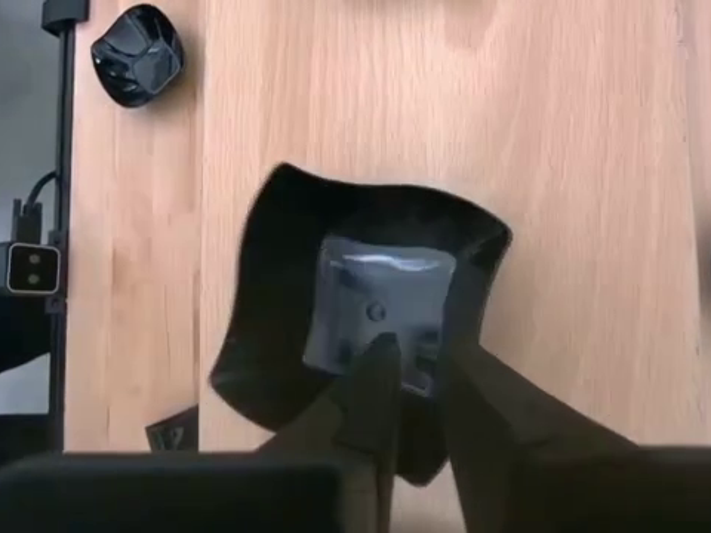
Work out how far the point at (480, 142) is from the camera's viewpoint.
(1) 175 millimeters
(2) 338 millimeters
1
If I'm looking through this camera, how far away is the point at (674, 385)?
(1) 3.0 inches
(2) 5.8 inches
2
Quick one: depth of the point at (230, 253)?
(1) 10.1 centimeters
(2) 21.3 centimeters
2
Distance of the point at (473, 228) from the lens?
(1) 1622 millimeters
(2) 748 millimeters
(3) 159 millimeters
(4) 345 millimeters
3
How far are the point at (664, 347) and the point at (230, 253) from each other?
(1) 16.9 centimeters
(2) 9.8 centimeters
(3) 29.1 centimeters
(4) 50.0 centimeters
1
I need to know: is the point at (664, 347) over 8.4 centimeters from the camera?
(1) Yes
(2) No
1
